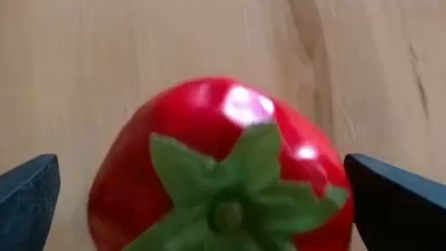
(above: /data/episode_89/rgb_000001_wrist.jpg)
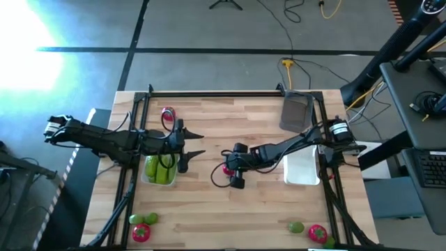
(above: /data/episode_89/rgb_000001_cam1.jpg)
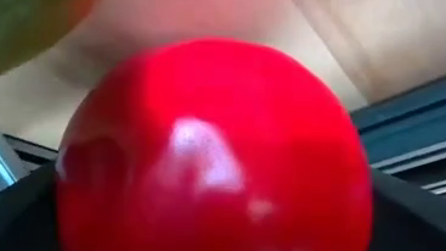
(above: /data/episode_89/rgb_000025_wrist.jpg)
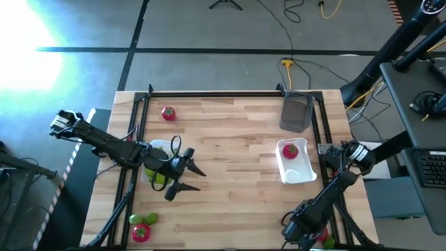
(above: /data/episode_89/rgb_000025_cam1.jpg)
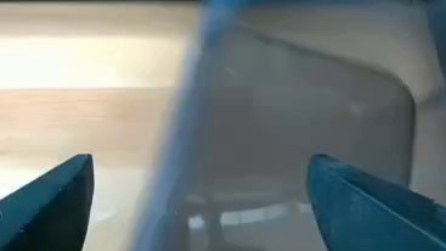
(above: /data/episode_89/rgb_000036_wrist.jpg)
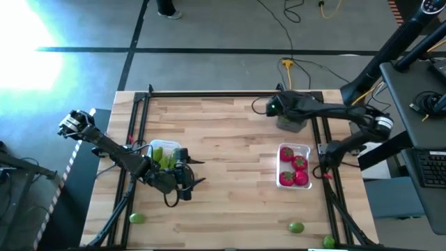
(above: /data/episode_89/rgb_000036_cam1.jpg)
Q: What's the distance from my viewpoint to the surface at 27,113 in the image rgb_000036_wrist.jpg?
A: 201 mm
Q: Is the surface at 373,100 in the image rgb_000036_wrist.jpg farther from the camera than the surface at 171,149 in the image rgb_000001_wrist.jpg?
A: yep
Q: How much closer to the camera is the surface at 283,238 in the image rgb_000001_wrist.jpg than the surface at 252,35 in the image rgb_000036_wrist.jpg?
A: 156 mm
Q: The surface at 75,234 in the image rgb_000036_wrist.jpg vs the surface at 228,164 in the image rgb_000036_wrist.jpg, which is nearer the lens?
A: the surface at 75,234 in the image rgb_000036_wrist.jpg
